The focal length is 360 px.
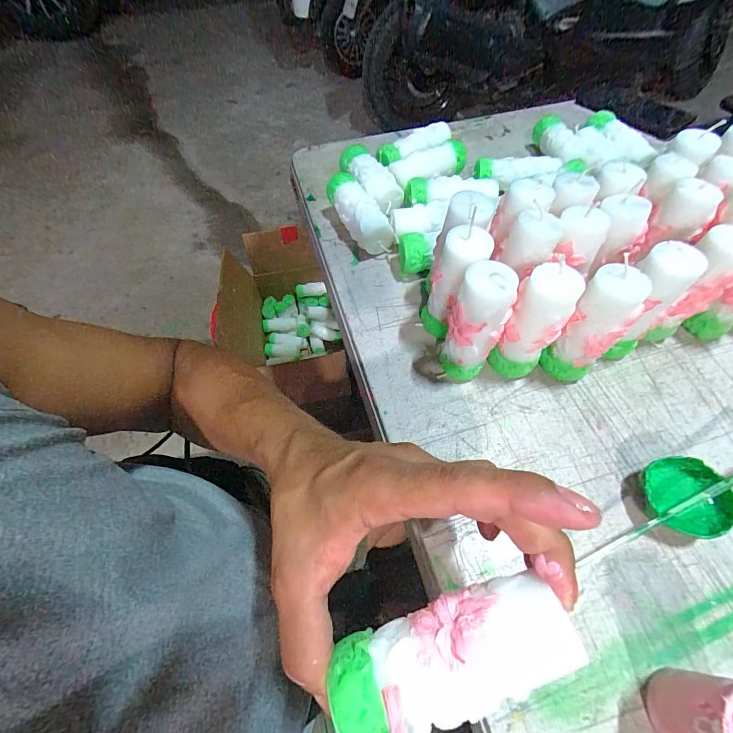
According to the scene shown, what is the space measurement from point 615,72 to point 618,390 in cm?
224.5

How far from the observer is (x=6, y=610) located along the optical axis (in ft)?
0.49

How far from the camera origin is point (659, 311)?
290 mm

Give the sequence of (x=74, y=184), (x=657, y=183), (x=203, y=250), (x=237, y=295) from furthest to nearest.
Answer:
(x=74, y=184)
(x=203, y=250)
(x=237, y=295)
(x=657, y=183)

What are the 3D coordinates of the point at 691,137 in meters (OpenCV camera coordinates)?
(0.316, -0.222, 0.355)

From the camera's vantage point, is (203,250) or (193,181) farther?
(193,181)

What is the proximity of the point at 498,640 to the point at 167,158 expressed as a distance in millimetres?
2924

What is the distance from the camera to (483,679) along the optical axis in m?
0.15

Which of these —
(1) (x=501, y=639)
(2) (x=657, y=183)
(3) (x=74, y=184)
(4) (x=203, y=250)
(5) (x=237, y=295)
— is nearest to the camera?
(1) (x=501, y=639)

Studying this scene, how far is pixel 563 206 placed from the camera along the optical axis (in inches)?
11.91

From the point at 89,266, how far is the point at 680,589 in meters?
2.24

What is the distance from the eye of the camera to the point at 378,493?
156 mm

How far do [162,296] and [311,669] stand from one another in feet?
5.91

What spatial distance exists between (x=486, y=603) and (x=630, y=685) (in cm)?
16.2

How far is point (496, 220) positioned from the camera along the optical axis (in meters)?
0.33

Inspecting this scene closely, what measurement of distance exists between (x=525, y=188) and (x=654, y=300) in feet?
0.43

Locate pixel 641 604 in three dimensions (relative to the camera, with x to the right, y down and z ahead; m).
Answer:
(0.184, 0.159, 0.245)

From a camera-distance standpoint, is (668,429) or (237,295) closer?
(668,429)

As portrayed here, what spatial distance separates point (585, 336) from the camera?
0.28 m

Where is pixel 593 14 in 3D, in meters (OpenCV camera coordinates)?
(0.903, -1.401, 1.451)

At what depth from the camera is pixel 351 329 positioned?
37.2cm

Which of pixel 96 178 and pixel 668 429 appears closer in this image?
pixel 668 429

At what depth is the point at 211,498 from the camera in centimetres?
35.6
